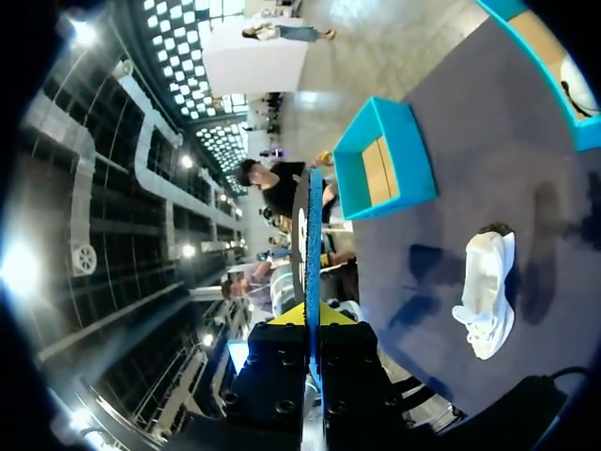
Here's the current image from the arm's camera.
Which is at less depth: the spot at pixel <149, 265> or the spot at pixel <238, 248>?
Answer:
In the comparison between the spot at pixel <149, 265> and the spot at pixel <238, 248>, the closer to the camera is the spot at pixel <149, 265>.
Give me the depth of the spot at pixel <367, 133>. Use cm.
Answer:
Along the camera's viewing axis, the spot at pixel <367, 133> is 63 cm out.
Camera distance of the open box @ <384, 161>, in cm?
Answer:
The camera is separated from the open box @ <384, 161> by 66 cm.
From this vantage point, how far off is the spot at pixel <424, 102>, in cm?
Answer:
The spot at pixel <424, 102> is at a depth of 40 cm.
Tell me how much more distant the spot at pixel <256, 146> is than the spot at pixel <300, 110>. Use cm.
Answer:
The depth of the spot at pixel <256, 146> exceeds that of the spot at pixel <300, 110> by 229 cm.
distance camera the spot at pixel <180, 110>
Use cm.
Answer:
The z-distance from the camera to the spot at pixel <180, 110> is 514 cm.
